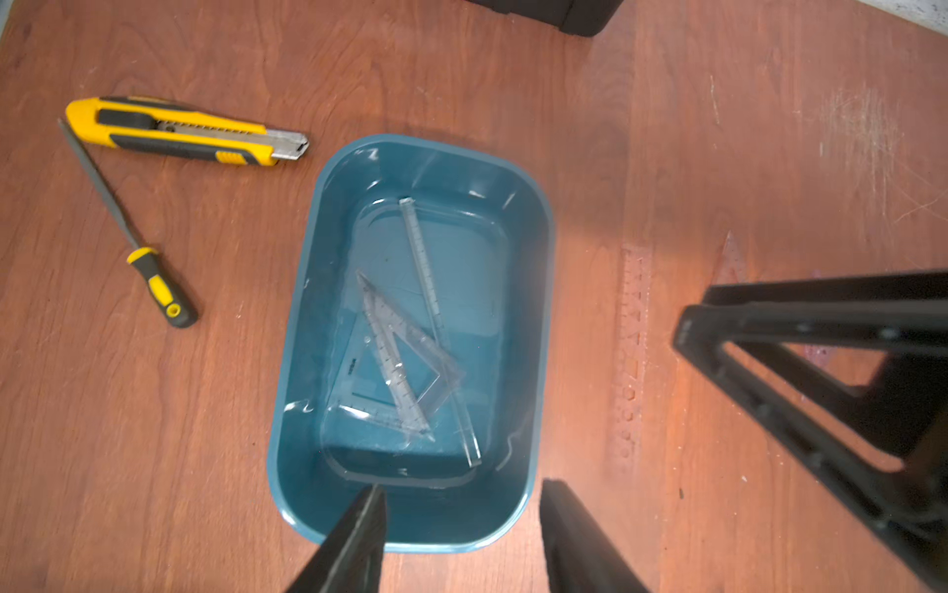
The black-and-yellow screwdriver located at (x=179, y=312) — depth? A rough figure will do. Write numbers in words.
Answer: Two hundred thirty-nine millimetres
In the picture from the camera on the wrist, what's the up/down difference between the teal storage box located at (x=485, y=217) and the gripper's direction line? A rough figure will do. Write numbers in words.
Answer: Up by sixteen millimetres
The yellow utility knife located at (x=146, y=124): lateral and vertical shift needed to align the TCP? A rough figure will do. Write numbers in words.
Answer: Left by two hundred thirty-seven millimetres / up by eighty-six millimetres
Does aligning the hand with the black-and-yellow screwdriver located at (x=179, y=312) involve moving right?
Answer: No
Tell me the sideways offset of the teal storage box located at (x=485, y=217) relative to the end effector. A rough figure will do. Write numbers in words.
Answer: Right by fifteen millimetres
